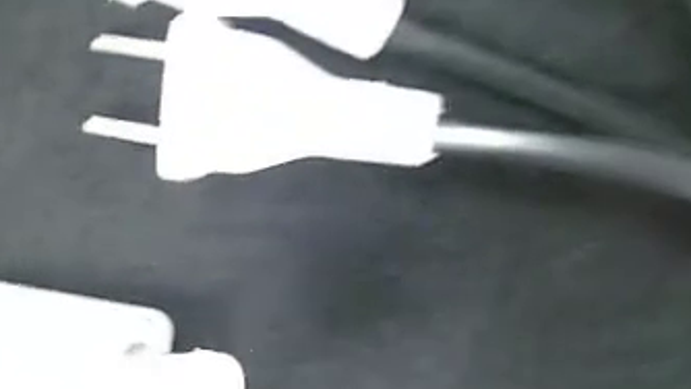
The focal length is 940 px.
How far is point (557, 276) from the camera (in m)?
0.158
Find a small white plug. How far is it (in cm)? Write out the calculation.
Pixel: (247, 106)
Opposite edges: (262, 38), (262, 168)
Size in pixels = 168 - 38 = 130 px
Physical size ≈ 1.9 cm
Distance from the camera = focal length · physical size / size in pixels = 940 · 1.9 / 130 = 13.7 cm
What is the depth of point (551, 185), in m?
0.151
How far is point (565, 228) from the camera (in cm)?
15.4
